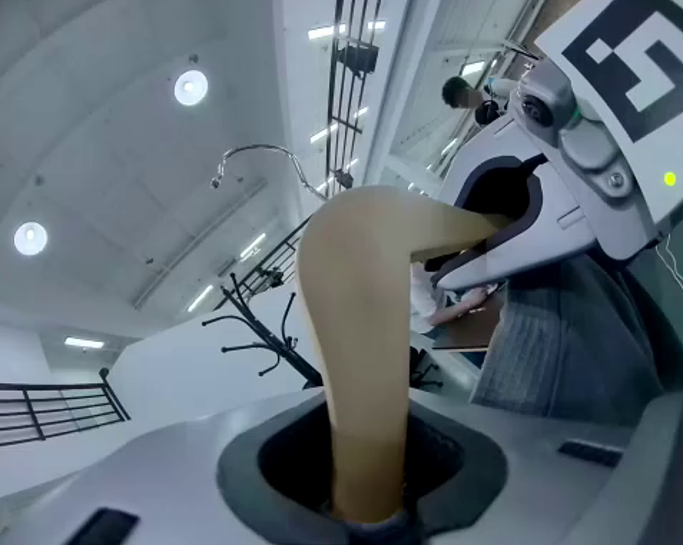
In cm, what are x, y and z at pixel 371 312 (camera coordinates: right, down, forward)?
(1.2, 1.6, 8.5)

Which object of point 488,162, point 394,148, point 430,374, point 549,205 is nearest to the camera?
point 549,205

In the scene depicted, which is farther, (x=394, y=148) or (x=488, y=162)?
(x=394, y=148)

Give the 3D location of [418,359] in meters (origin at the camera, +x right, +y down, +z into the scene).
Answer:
(1.117, 1.271, 2.873)

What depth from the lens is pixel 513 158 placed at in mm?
91

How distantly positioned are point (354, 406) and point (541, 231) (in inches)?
4.55

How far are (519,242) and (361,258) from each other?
0.270 ft

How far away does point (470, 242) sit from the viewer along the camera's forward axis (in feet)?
0.36

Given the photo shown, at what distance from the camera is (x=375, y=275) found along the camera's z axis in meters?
0.09

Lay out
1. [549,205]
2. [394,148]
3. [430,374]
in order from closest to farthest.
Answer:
[549,205] → [430,374] → [394,148]

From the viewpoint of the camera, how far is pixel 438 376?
2406 mm

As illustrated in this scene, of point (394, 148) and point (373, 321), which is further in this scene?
point (394, 148)

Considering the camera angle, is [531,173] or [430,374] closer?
[531,173]

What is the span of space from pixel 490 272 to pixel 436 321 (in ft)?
4.66

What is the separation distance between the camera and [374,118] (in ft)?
9.73

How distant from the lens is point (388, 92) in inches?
103.89

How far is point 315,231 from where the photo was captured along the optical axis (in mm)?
92

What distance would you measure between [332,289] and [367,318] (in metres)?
0.02

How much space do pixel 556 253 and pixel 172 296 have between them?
7.19 m

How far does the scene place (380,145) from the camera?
3324 mm

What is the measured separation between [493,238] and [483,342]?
0.99 m

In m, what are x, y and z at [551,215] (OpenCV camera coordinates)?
(0.097, -0.028, 0.074)

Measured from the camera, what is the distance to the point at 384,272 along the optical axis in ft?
0.31
